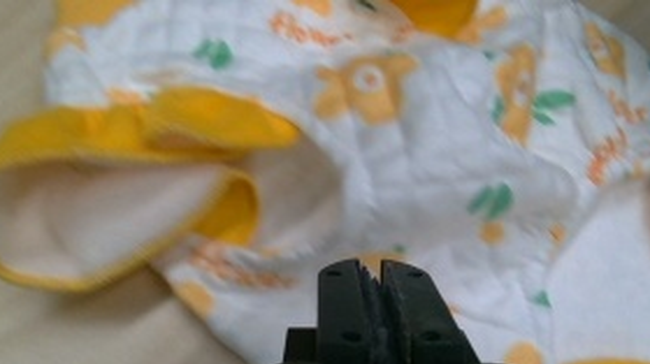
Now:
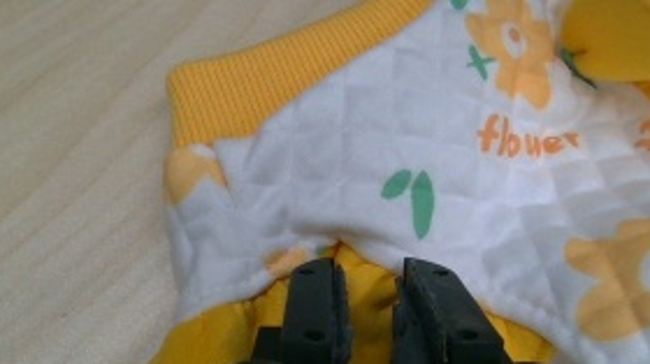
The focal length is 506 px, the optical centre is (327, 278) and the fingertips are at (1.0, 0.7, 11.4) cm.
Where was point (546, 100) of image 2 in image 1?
[328, 12]
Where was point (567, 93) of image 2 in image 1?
[345, 9]
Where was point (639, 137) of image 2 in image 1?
[394, 36]
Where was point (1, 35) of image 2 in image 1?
out of view
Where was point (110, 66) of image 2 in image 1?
out of view
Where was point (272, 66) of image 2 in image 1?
out of view
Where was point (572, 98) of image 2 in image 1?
[349, 13]
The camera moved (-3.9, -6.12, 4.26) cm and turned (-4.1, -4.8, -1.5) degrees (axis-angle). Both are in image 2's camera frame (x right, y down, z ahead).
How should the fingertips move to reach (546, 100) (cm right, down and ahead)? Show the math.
Match in image 1: (328, 12)
Lens distortion: small
Corrected for the turn = (328, 12) rotated by (4.1, 4.8, 1.5) degrees = (379, -37)
Shift in x = 379 - 546 = -167 px
Pixels from centre = 379 - 327 = 52 px
Depth = (focal length × move right - pixels from centre × move ahead) / shift = (506 × (-3.9) - 52 × 4.26) / (-167) = (-1973.4 - 221.52) / (-167) = -2194.92 / (-167) = 13.1 cm
Right of the camera = (x - centre x) × depth / focal length = (546 - 327) × 13.1 / 506 = 5.7 cm
Down from the camera = (y - centre y) × depth / focal length = (100 - 278) × 13.1 / 506 = -4.6 cm
From the fingertips = (right, down, depth) - fingertips = (5.7, -4.6, 13.1) - (1.0, 0.7, 11.4) = (4.7, -5.3, 1.7) cm
If I closed now, would that point be between the fingertips? no
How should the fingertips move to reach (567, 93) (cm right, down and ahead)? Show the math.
Match in image 1: (345, 9)
Lens distortion: small
Corrected for the turn = (345, 9) rotated by (4.1, 4.8, 1.5) degrees = (397, -40)
Shift in x = 397 - 567 = -170 px
Pixels from centre = 397 - 327 = 70 px
Depth = (focal length × move right - pixels from centre × move ahead) / shift = (506 × (-3.9) - 70 × 4.26) / (-170) = (-1973.4 - 298.2) / (-170) = -2271.6 / (-170) = 13.4 cm
Right of the camera = (x - centre x) × depth / focal length = (567 - 327) × 13.4 / 506 = 6.4 cm
Down from the camera = (y - centre y) × depth / focal length = (93 - 278) × 13.4 / 506 = -4.9 cm
From the fingertips = (right, down, depth) - fingertips = (6.4, -4.9, 13.4) - (1.0, 0.7, 11.4) = (5.4, -5.6, 2.0) cm
If I closed now, would that point be between the fingertips? no
